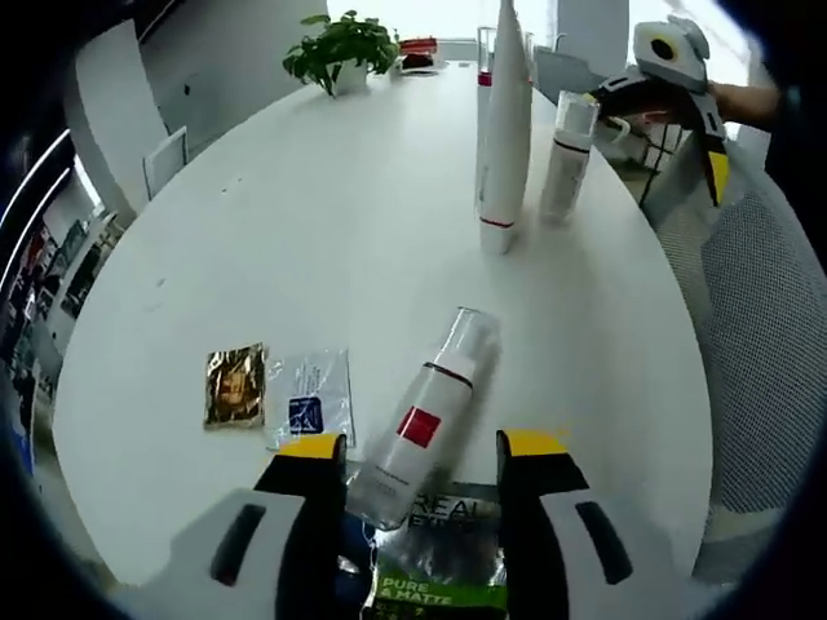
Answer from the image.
| grip width for the red label at column 427, row 416 | 15 millimetres |
| the gold sachet at column 235, row 386–the tall white tube at column 502, row 129 distance | 240 millimetres |
| depth reading for the gold sachet at column 235, row 386 | 162 millimetres |
| farther from lens, the white table at column 322, row 233 or the tall white tube at column 502, row 129 | the white table |
